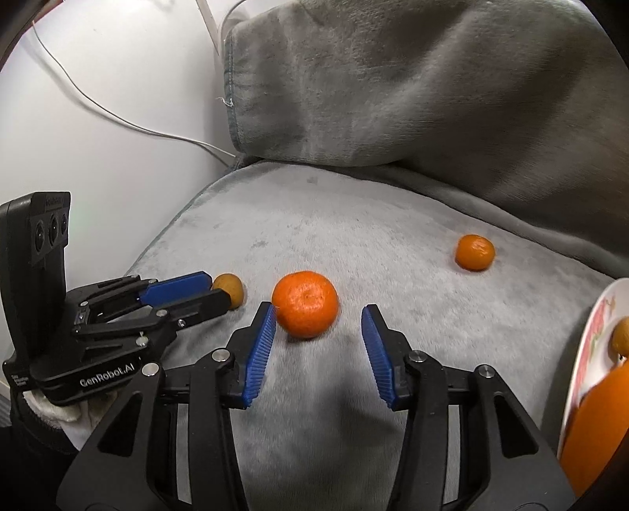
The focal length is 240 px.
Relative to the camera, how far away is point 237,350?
8.0 centimetres

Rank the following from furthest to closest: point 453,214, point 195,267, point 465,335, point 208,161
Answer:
point 208,161 → point 195,267 → point 453,214 → point 465,335

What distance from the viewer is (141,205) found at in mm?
245

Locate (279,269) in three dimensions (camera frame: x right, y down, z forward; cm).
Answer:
(-2.9, 1.7, 18.7)

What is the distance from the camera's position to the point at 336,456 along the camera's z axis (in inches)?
3.71

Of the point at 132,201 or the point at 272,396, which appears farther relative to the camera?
the point at 132,201

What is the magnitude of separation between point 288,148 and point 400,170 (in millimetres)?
132

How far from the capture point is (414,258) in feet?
0.527

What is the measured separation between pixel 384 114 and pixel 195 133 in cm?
24.4

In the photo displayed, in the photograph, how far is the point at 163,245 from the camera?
0.254m

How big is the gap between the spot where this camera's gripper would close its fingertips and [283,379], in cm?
4.8

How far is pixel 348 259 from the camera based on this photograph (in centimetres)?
17.6

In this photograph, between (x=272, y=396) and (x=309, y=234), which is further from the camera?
(x=309, y=234)

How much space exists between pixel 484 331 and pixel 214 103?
379 millimetres

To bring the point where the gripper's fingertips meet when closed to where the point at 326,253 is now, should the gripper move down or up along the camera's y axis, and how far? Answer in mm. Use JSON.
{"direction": "up", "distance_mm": 32}

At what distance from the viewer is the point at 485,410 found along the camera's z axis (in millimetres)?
45

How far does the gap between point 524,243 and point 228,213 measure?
287 mm

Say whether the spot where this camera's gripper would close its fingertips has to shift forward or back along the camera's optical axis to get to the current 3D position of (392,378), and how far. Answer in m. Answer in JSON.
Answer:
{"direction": "back", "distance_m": 0.060}

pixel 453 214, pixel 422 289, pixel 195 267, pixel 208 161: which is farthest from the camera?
pixel 208 161

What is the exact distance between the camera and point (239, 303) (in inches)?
6.71

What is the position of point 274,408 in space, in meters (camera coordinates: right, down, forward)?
(-0.025, 0.095, 0.120)

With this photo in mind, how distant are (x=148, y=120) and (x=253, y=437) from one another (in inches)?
12.97

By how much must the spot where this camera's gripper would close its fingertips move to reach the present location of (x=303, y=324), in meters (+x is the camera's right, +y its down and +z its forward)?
(-0.008, 0.006, 0.002)

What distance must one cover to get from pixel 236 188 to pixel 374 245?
0.190 meters

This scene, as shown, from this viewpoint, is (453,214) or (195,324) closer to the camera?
(195,324)

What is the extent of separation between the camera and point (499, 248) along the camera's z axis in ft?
0.473

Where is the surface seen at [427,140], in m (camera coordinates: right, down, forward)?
(0.086, -0.083, 0.160)
